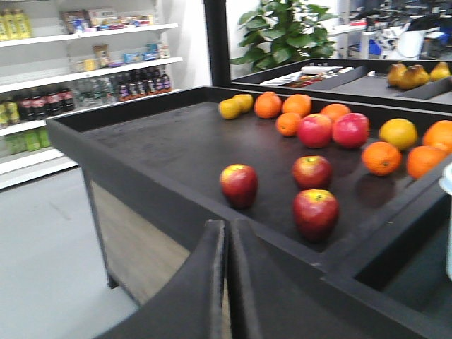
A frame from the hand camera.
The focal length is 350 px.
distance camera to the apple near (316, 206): 54.5 cm.
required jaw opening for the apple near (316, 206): 6.8 cm.
